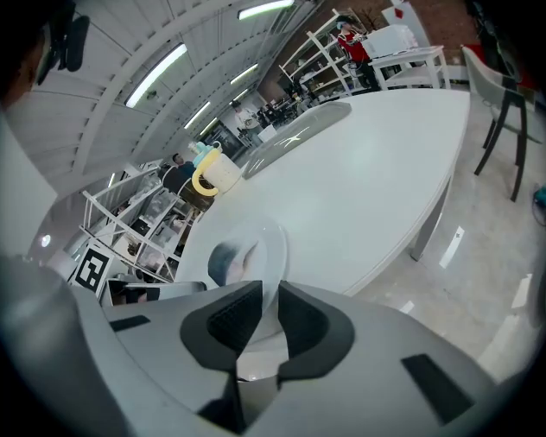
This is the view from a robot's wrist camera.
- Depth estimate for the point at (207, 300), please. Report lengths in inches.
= 2.6
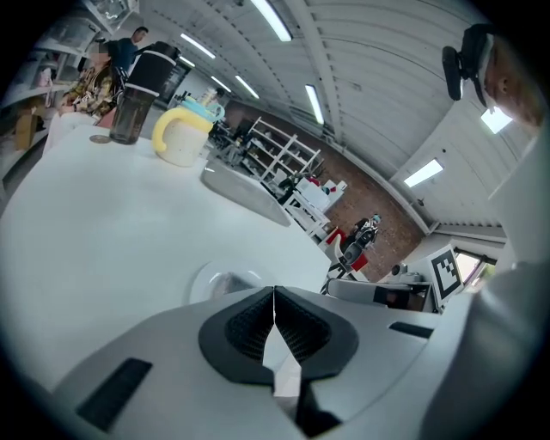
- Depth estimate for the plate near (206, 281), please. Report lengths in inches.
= 5.3
